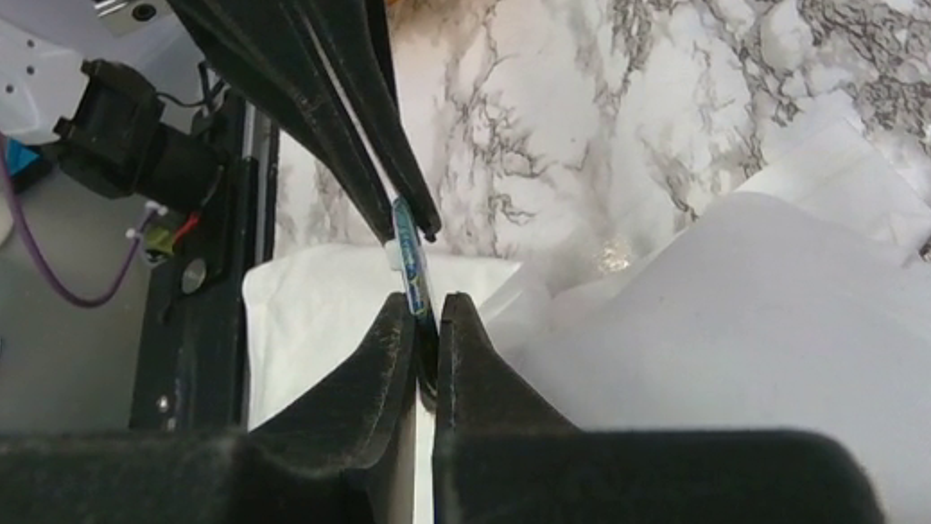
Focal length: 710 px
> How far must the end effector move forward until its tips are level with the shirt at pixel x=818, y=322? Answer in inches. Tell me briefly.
2.5 inches more.
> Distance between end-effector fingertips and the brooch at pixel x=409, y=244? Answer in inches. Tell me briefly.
0.6 inches in a straight line.
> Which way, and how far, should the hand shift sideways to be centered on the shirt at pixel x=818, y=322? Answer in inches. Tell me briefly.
Should be 5.7 inches to the right.
